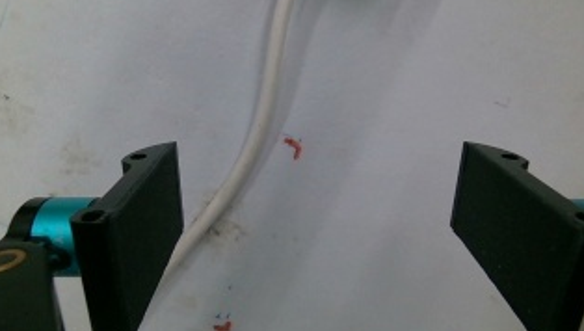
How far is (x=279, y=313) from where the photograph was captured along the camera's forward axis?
0.201 metres

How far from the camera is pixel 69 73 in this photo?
189 millimetres

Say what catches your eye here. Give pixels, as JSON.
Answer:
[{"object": "cord", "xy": [255, 140]}]

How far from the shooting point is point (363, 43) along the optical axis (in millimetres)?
191

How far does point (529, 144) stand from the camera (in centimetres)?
19.7

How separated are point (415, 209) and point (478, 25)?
92 millimetres

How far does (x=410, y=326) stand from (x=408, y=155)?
8.6cm

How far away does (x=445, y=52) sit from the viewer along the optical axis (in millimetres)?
192

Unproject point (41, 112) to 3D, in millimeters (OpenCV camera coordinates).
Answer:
(-121, -26, 191)

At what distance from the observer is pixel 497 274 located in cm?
9.3

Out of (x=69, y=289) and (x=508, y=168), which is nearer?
(x=508, y=168)

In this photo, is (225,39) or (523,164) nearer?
(523,164)

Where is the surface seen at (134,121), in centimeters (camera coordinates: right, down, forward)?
(-7.6, -2.1, 19.2)

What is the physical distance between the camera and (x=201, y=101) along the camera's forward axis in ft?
0.629

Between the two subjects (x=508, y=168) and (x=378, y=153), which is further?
(x=378, y=153)

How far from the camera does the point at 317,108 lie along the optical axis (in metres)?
0.193

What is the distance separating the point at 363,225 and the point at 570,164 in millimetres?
105

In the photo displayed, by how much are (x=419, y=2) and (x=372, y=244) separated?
11.7cm
